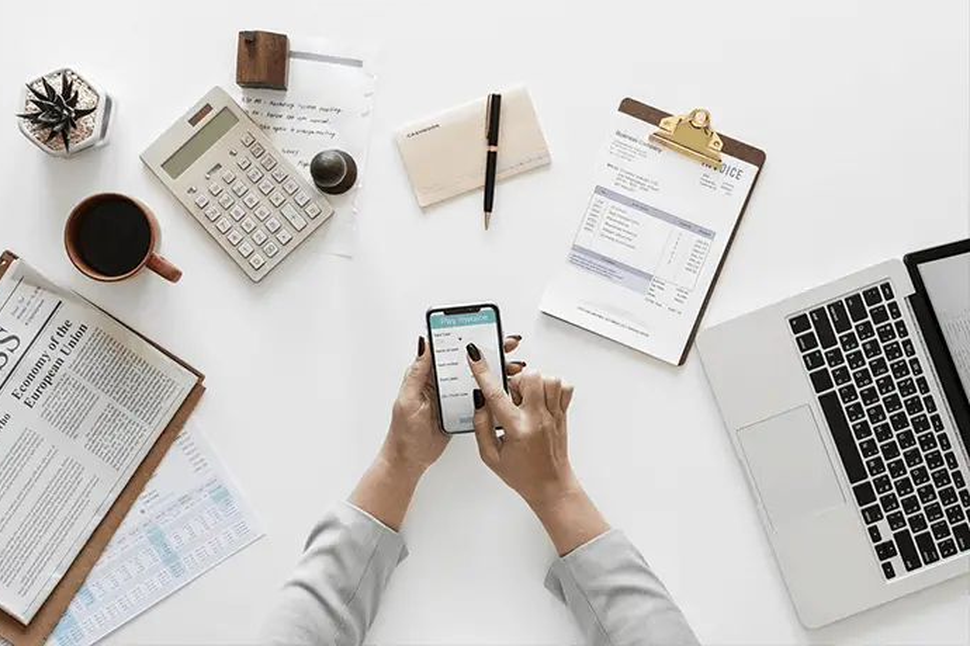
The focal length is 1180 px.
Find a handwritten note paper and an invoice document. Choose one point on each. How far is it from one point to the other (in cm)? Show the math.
Handwritten note paper: at (324, 118), depth ≈ 121.7 cm
Invoice document: at (650, 242), depth ≈ 121.8 cm
Difference across the image ≈ 35.9 cm
Depth difference = 121.8 - 121.7 = 0.1 cm
Total distance = √(difference across the image² + depth difference²) = √(35.9² + 0.1²) = 35.9 cm
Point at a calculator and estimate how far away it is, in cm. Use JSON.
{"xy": [236, 184], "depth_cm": 121.4}
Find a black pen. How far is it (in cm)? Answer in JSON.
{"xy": [491, 150], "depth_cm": 120.4}
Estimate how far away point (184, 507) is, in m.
1.22
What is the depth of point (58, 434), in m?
1.22
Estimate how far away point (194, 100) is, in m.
1.22
